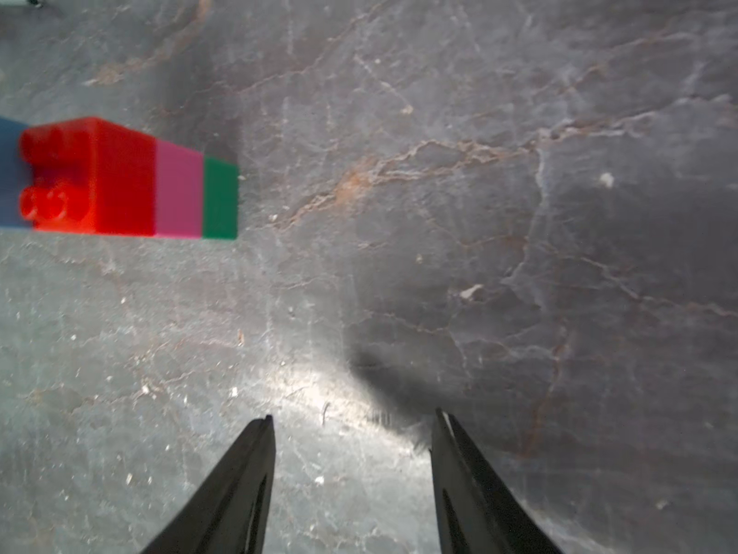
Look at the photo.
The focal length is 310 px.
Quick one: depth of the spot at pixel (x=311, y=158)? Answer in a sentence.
Looking through the camera, the spot at pixel (x=311, y=158) is about 12.3 centimeters away.

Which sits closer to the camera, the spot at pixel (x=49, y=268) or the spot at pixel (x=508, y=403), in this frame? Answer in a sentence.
Depth-wise, of the spot at pixel (x=49, y=268) and the spot at pixel (x=508, y=403), the nearer is the spot at pixel (x=508, y=403).

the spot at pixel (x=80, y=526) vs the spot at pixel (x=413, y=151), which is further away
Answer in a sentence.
When the spot at pixel (x=80, y=526) and the spot at pixel (x=413, y=151) are compared by camera distance, the farther is the spot at pixel (x=80, y=526).

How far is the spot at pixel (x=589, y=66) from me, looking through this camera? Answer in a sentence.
The z-distance from the camera to the spot at pixel (x=589, y=66) is 9.2 centimeters.

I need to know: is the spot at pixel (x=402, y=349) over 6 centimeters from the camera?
yes

